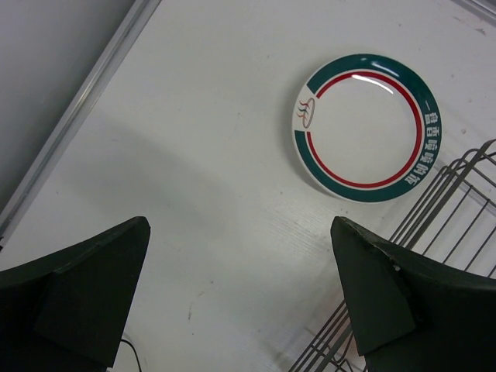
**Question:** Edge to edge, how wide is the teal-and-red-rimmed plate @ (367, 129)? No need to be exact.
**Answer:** Something like 20 centimetres.

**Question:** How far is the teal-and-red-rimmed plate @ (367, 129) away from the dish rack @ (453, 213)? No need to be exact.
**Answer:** Straight line: 17 centimetres.

